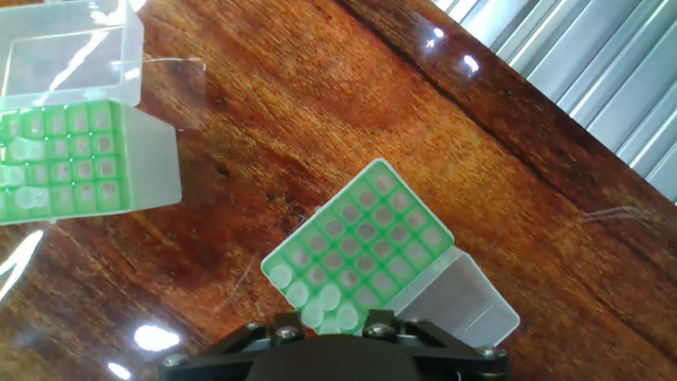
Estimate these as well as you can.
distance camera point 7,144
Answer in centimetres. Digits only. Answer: 35.7
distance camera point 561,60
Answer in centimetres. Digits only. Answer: 49.1
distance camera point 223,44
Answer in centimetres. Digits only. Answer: 49.2
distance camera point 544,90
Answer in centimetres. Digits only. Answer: 49.1
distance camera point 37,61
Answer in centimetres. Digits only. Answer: 45.3
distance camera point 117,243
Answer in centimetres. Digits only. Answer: 49.2
